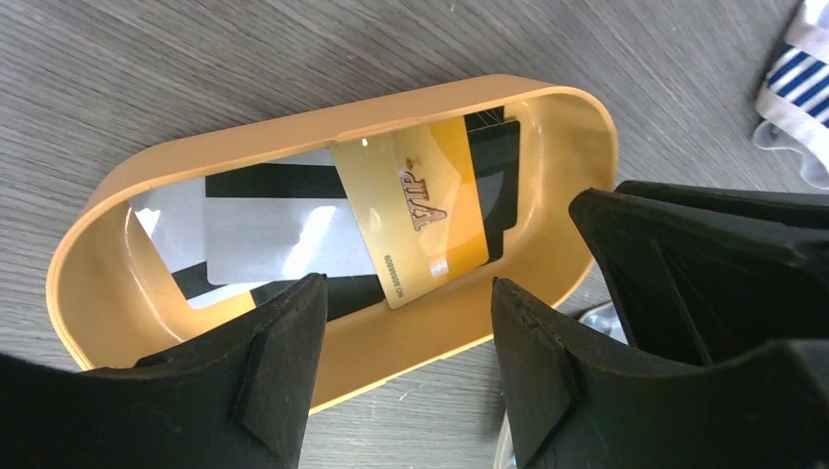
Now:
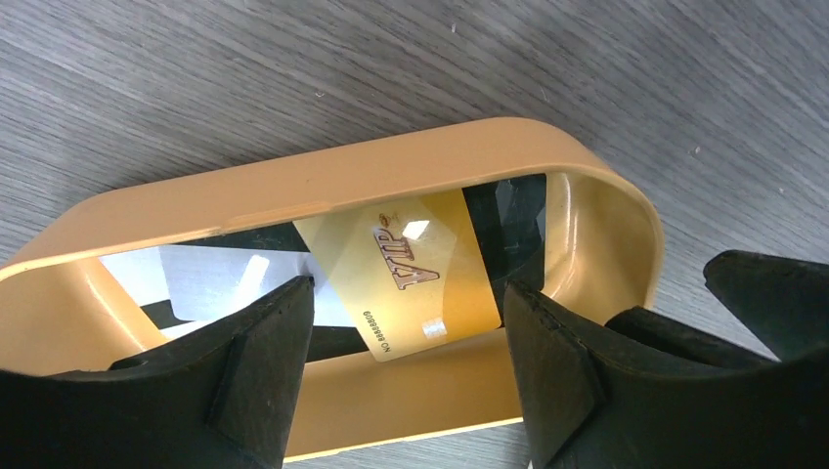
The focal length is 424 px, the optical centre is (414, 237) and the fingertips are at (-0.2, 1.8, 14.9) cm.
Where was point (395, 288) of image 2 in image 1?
[412, 230]
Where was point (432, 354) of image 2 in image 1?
[437, 294]
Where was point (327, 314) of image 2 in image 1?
[354, 262]
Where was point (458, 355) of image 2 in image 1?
[457, 292]
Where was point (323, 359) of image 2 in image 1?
[343, 315]
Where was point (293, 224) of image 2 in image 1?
[335, 167]
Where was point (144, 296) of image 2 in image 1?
[176, 262]
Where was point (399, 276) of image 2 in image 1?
[416, 217]
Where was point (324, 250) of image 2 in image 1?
[358, 195]
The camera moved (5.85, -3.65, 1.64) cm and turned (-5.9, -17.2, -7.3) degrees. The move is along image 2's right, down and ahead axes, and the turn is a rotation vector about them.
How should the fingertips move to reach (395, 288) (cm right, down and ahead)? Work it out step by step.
Same point in image 1: (412, 230)
Lens distortion: small
Without the rotation = (412, 230) rotated by (5.9, 17.2, 7.3) degrees = (547, 193)
Parallax in x = 547 - 395 = 152 px
Pixels from centre = 547 - 414 = 133 px
Depth = (focal length × move right - pixels from centre × move ahead) / parallax = (424 × 5.85 - 133 × 1.64) / 152 = (2480.4 - 218.12) / 152 = 2262.28 / 152 = 14.9 cm
Right of the camera = (x - centre x) × depth / focal length = (395 - 414) × 14.9 / 424 = -0.7 cm
Down from the camera = (y - centre y) × depth / focal length = (288 - 237) × 14.9 / 424 = 1.8 cm
Offset = (right, down, depth) - fingertips = (-0.7, 1.8, 14.9) - (-0.2, 1.8, 14.9) = (-0.5, 0.0, 0.0) cm
Would the fingertips close on that exact spot? yes
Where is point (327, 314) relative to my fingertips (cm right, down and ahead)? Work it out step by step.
Same point in image 1: (354, 262)
Lens distortion: small
Without the rotation = (354, 262) rotated by (5.9, 17.2, 7.3) degrees = (482, 218)
Parallax in x = 482 - 327 = 155 px
Pixels from centre = 482 - 414 = 68 px
Depth = (focal length × move right - pixels from centre × move ahead) / parallax = (424 × 5.85 - 68 × 1.64) / 155 = (2480.4 - 111.52) / 155 = 2368.88 / 155 = 15.3 cm
Right of the camera = (x - centre x) × depth / focal length = (327 - 414) × 15.3 / 424 = -3.1 cm
Down from the camera = (y - centre y) × depth / focal length = (314 - 237) × 15.3 / 424 = 2.8 cm
Offset = (right, down, depth) - fingertips = (-3.1, 2.8, 15.3) - (-0.2, 1.8, 14.9) = (-2.9, 1.0, 0.4) cm
Would the fingertips close on that exact spot? maybe
